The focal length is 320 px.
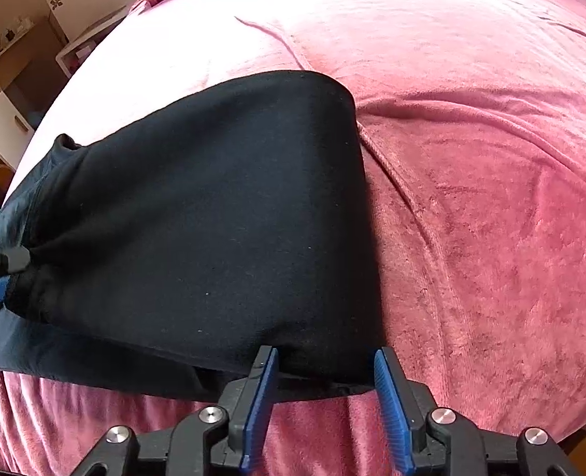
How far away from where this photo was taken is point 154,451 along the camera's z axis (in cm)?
6.3

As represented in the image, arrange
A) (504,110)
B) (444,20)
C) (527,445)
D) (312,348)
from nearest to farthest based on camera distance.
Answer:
(527,445) < (312,348) < (504,110) < (444,20)

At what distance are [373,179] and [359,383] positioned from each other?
12.2 centimetres

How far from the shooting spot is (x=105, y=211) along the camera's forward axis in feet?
0.610

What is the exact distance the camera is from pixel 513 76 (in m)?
0.235

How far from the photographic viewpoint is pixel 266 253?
140 mm

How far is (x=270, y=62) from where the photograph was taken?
310 millimetres

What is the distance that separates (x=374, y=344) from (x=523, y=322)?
0.088 m

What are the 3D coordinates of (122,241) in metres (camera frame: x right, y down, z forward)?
(-0.104, 0.000, 0.175)

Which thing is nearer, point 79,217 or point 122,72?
point 79,217

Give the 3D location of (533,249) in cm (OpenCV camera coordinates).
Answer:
(14.0, 0.3, 14.8)

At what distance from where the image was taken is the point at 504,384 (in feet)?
0.409

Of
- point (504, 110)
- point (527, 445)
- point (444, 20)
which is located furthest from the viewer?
point (444, 20)

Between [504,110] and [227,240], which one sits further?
[504,110]

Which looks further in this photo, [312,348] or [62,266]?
[62,266]

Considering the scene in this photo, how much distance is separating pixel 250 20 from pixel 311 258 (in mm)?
455

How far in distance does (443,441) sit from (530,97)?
30.7 cm

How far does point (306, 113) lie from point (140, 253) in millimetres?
120

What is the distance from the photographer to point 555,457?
0.043 m

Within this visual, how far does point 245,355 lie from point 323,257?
0.052 m

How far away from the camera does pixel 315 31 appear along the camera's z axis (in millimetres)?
338

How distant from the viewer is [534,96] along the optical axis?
0.219 meters

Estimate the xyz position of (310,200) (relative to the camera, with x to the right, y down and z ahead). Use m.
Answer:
(0.008, -0.017, 0.146)
